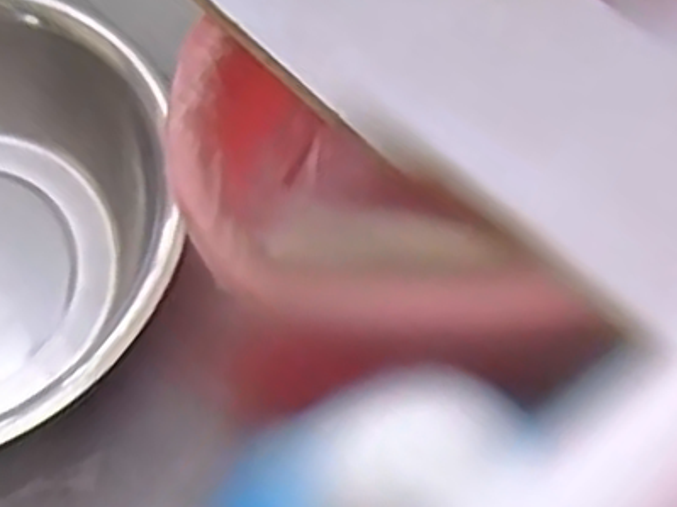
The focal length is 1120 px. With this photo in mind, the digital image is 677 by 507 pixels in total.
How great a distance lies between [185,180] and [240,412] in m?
0.301

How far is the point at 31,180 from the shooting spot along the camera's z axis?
955mm

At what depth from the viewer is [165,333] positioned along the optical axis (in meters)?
0.835

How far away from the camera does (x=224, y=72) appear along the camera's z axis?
0.680 meters

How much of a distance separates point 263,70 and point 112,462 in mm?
343

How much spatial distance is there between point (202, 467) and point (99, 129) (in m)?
0.288

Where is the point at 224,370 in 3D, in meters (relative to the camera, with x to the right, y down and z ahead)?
(-0.088, 0.090, 0.853)

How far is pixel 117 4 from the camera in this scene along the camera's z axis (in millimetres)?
1174

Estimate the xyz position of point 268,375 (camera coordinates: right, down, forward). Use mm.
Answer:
(-54, 94, 862)

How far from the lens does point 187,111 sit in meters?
0.641

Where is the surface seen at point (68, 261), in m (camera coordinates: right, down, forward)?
(-0.226, 0.007, 0.915)

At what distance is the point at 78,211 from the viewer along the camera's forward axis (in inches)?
36.63

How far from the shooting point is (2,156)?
0.954 meters

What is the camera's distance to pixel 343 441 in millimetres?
876

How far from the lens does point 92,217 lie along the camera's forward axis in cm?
92.6

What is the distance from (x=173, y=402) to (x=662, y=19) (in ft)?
1.427

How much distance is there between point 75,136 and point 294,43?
0.308m

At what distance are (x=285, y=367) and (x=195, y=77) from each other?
280 millimetres
